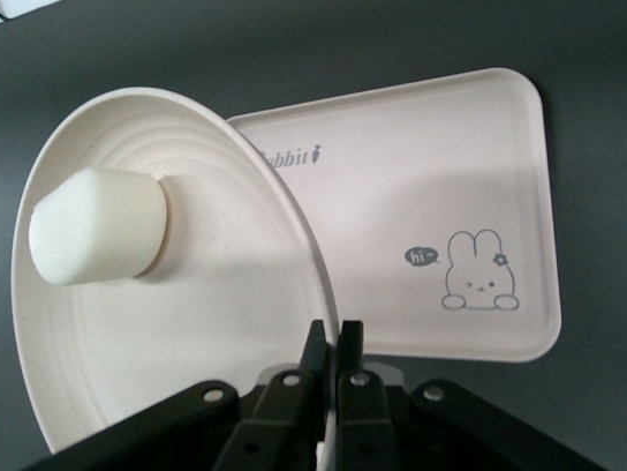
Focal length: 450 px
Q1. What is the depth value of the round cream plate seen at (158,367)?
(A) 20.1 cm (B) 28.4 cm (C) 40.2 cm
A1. A

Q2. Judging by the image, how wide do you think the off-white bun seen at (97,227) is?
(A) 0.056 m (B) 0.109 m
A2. A

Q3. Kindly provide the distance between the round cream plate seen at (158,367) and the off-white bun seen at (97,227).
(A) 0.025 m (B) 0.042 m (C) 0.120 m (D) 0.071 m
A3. D

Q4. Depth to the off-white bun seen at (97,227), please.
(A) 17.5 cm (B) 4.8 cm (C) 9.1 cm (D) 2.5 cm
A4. A

